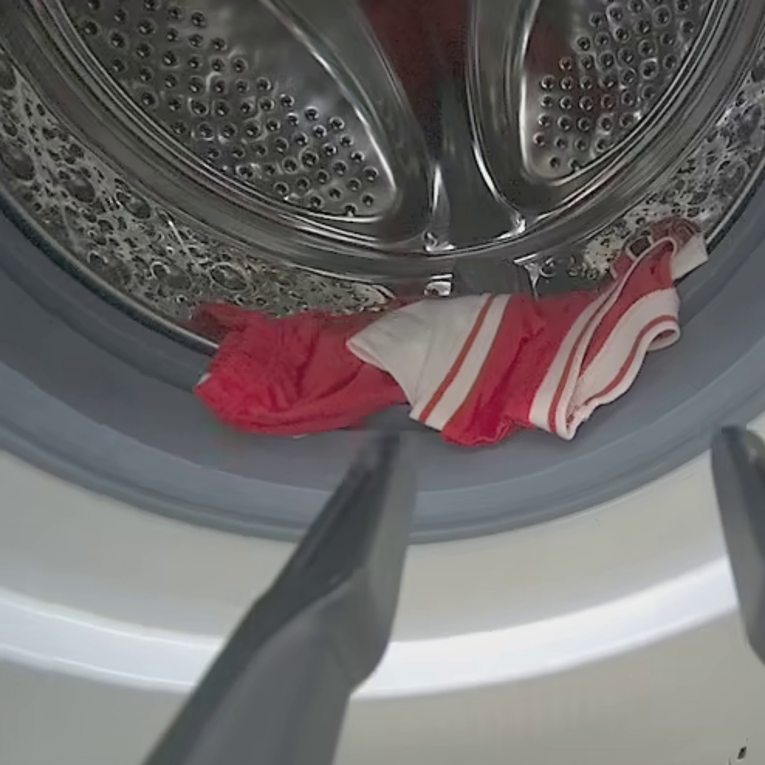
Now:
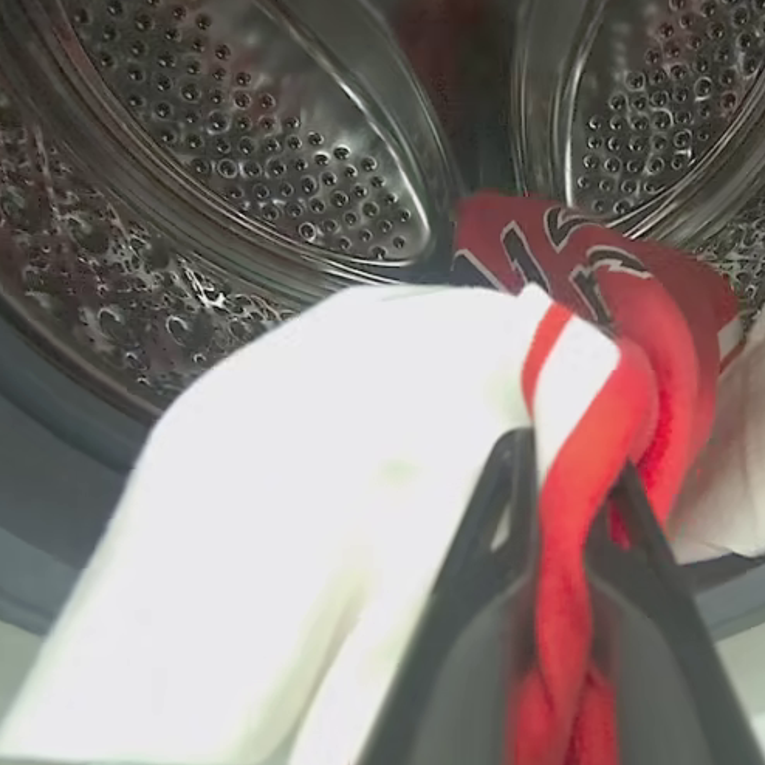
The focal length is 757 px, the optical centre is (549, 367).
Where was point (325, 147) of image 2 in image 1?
[296, 109]
